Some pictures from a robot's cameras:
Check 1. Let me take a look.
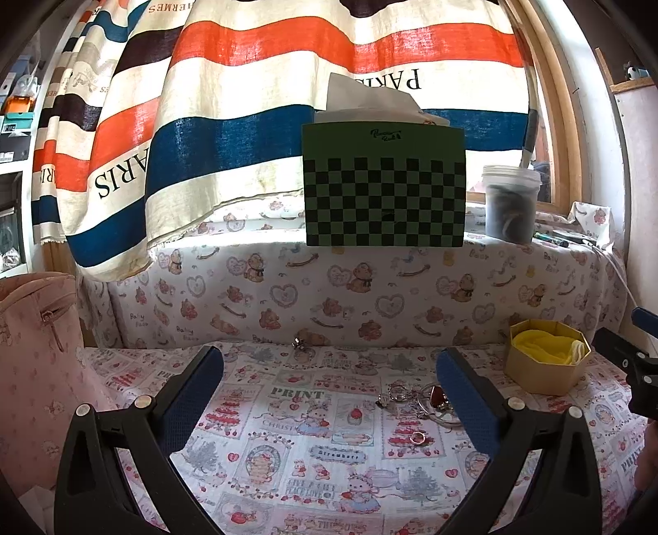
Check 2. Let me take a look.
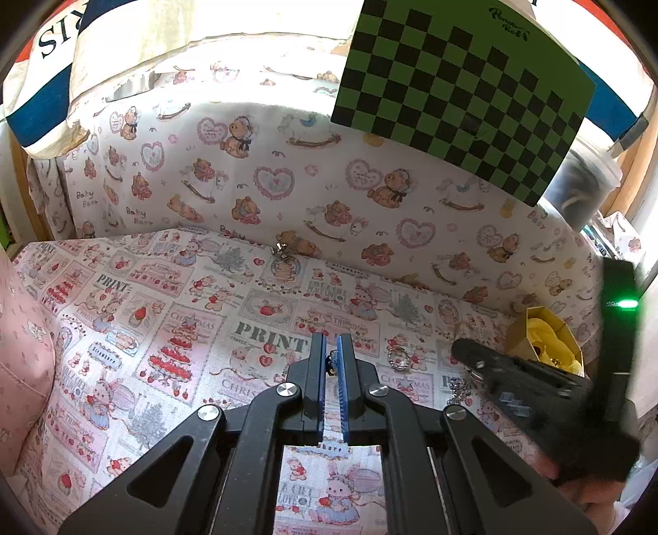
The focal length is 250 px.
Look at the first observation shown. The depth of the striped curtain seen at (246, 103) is 0.238 metres.
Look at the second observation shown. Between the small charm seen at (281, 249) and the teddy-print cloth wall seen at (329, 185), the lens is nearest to the teddy-print cloth wall.
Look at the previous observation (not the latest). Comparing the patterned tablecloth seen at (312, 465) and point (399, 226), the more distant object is point (399, 226).
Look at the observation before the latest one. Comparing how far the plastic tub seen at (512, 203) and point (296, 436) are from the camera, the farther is the plastic tub seen at (512, 203).
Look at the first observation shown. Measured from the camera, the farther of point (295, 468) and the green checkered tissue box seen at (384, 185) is the green checkered tissue box seen at (384, 185).
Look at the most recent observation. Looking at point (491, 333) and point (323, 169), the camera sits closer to point (323, 169).
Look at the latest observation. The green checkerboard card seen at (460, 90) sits 0.107 metres from the camera.
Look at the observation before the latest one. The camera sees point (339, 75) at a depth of 0.238 metres.
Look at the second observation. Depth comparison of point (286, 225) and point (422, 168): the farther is point (286, 225).
